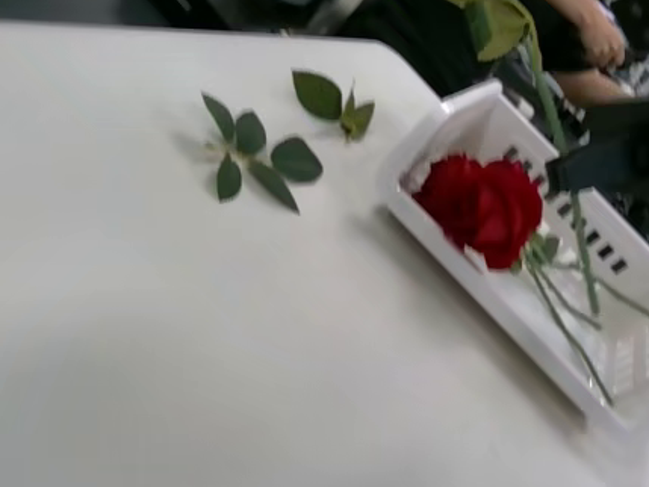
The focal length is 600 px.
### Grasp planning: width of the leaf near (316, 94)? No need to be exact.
Approximately 5 cm.

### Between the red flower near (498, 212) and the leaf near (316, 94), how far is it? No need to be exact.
Approximately 24 cm.

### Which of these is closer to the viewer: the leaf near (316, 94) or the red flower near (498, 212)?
The red flower.

